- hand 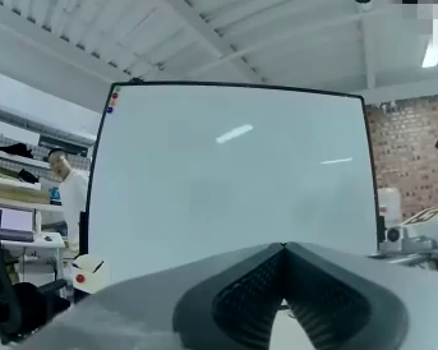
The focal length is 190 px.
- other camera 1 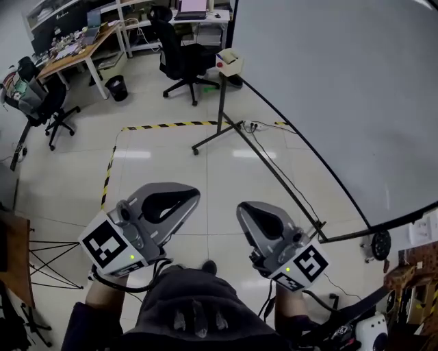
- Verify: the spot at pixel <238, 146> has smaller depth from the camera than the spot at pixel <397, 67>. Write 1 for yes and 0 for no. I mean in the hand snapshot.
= 1
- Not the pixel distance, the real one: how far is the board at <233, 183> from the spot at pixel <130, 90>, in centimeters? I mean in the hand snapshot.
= 60.2
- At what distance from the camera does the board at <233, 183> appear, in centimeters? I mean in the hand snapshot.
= 71.0
